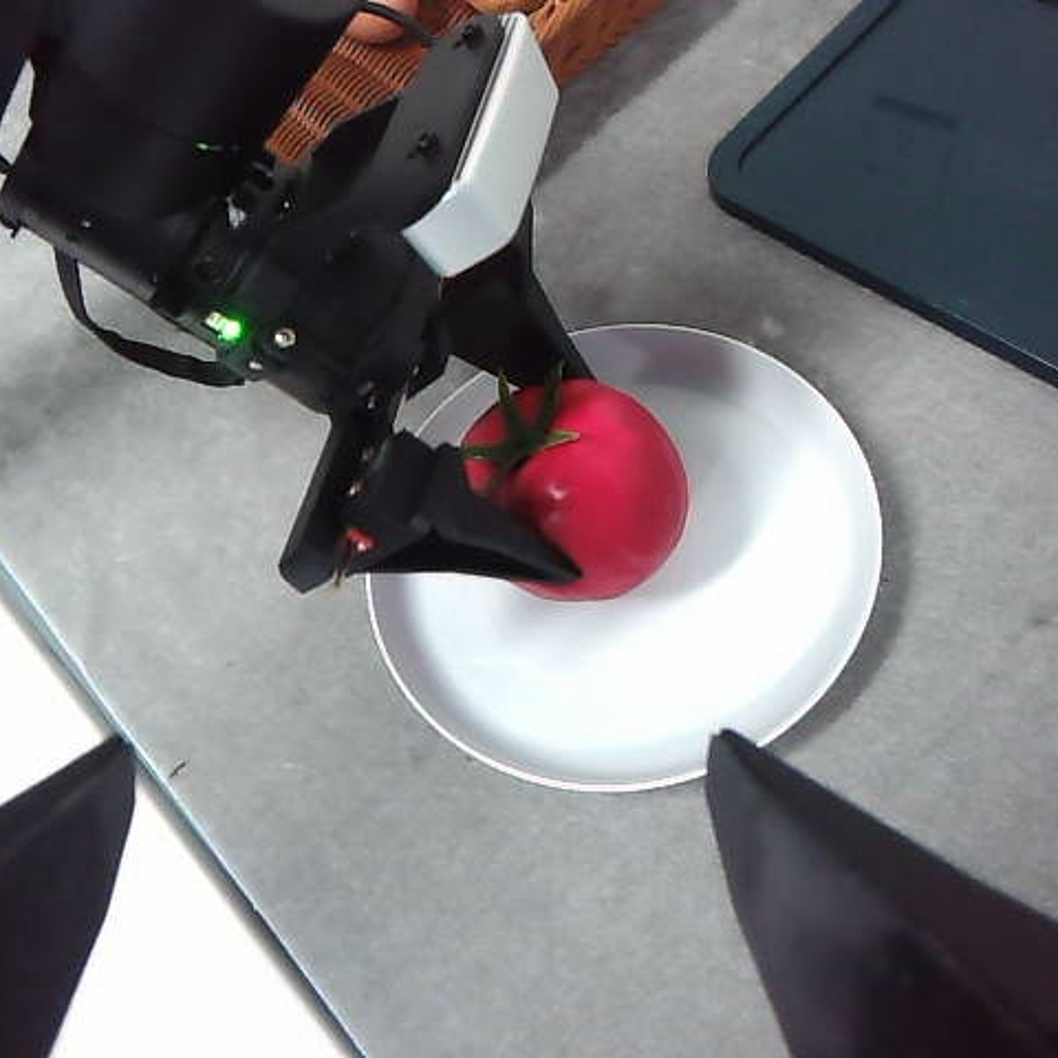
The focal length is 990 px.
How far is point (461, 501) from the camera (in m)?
0.292
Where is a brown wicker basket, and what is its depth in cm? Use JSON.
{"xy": [391, 67], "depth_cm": 52.3}
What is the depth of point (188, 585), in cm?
43.8
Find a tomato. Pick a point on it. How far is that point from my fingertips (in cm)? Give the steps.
Where the fingertips would meet: pixel (428, 764), depth ~ 12.3 cm
Tomato: pixel (571, 457), depth ~ 31.5 cm
Ahead = object depth - fingertip depth = 31.5 - 12.3 = 19.2 cm
Right of the fingertips ~ 4.7 cm
Down from the fingertips ~ -5.2 cm
Total distance = sqrt(ahead**2 + right**2 + down**2) = sqrt(19.2**2 + 4.7**2 + (-5.2)**2) = 20.4 cm
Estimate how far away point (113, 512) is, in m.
0.471
